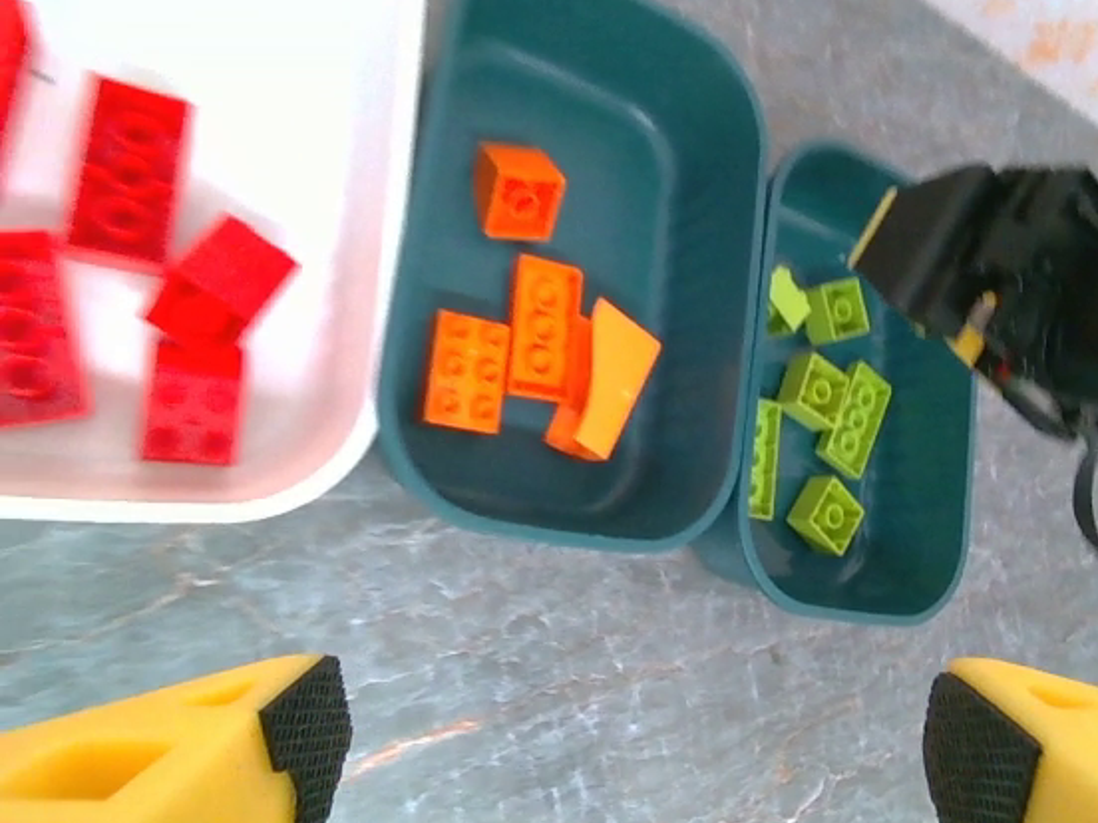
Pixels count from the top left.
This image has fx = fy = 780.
<question>In this image, would the orange brick at column 520, row 185 be right or left of the lime green brick at column 824, row 513?
1. left 2. right</question>
<answer>1</answer>
<question>I need to know whether the lime green brick at column 824, row 513 is narrow enough for fingers that open to 0.8 in. Is it?
1. No 2. Yes</question>
<answer>1</answer>
<question>Considering only the image's vertical axis, to reach the lime green brick at column 824, row 513, which way does the orange brick at column 520, row 185 need to move?
1. down 2. up</question>
<answer>1</answer>
<question>In the robot's view, is the orange brick at column 520, row 185 narrower than 0.7 in?
1. Yes 2. No</question>
<answer>2</answer>
